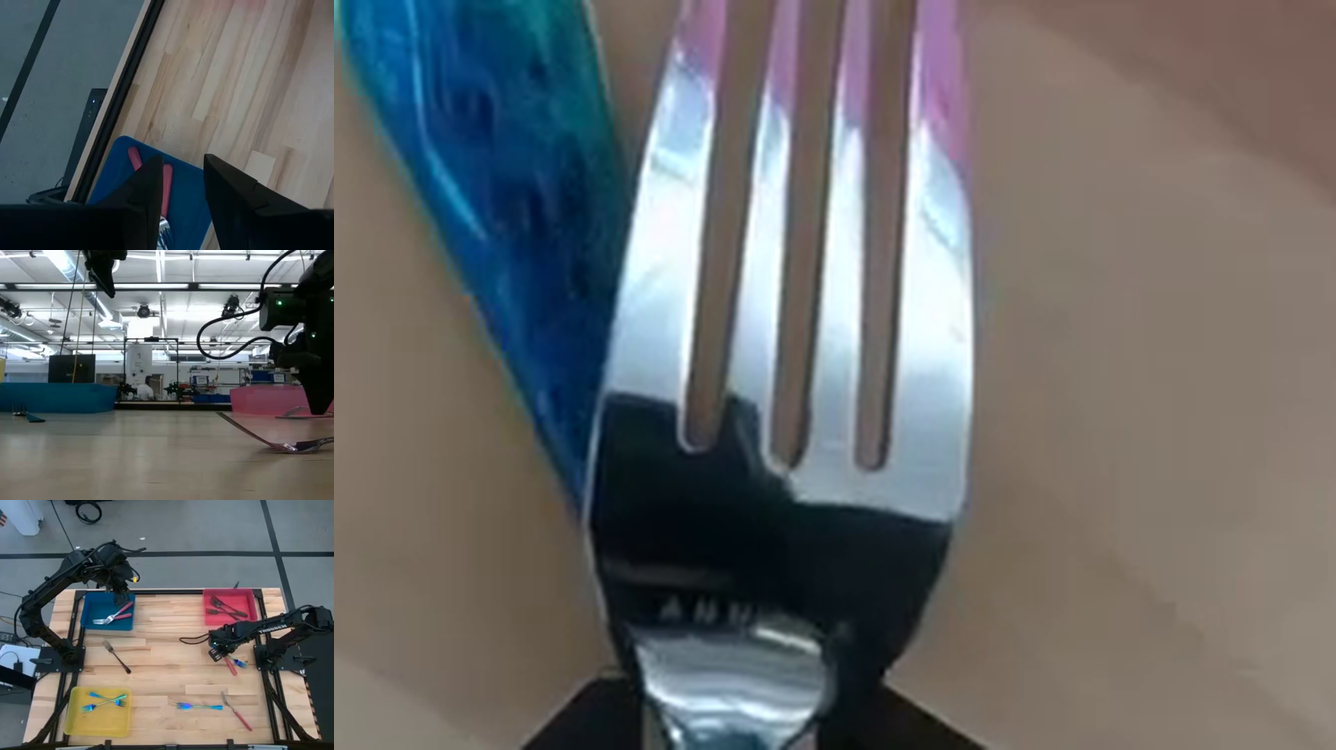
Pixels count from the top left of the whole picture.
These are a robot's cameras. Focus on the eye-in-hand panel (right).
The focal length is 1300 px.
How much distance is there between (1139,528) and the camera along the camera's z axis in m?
0.114

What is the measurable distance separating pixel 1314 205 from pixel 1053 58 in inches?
0.95

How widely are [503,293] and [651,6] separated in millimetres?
25

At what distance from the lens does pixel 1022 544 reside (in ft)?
0.370

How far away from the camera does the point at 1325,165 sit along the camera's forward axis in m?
0.112

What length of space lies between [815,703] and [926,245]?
0.037 meters

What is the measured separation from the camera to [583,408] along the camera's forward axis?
0.102 metres

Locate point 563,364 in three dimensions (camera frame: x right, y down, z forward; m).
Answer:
(-0.022, -0.001, 0.102)

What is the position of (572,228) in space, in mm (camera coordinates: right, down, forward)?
(-21, -11, 101)

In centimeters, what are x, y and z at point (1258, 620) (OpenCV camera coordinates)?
(3.6, 2.1, 11.7)

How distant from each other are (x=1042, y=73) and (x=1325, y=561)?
0.048 meters

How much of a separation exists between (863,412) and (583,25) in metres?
0.037

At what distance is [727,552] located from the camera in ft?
0.323

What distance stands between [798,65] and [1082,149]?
0.024 metres

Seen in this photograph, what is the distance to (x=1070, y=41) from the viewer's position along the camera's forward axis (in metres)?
0.108

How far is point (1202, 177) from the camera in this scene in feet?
0.363

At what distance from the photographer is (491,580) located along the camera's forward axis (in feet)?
0.353

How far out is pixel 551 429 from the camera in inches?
4.05
